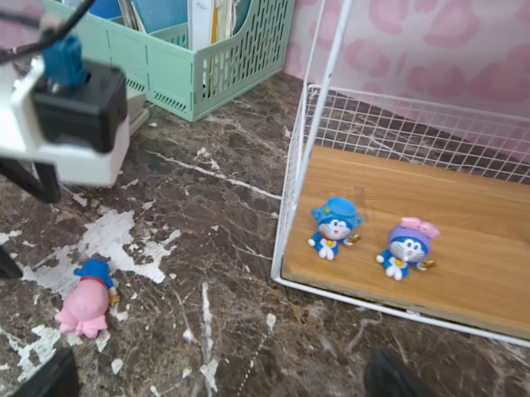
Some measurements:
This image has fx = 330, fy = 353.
### Exercise: find the lateral displacement from the fingertips to the bottom board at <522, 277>. In inches, please.
9.9 in right

### The green organizer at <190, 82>: how far in front of the fingers, along the direction the hand points (inches)?
14.1 in

### Left or right: where is the blue toy at <337, 216> relative to the jaws?
right

